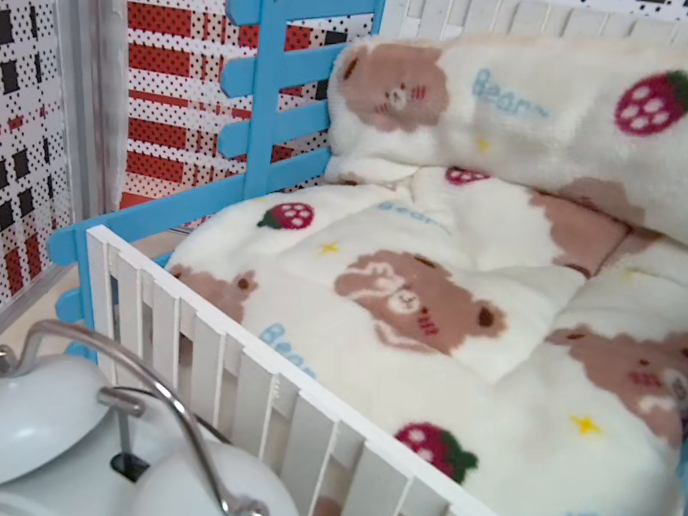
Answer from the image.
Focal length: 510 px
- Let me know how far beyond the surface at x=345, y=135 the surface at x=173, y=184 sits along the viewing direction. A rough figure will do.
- 0.13m
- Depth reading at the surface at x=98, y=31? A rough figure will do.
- 0.44m
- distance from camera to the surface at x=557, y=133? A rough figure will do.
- 0.34m
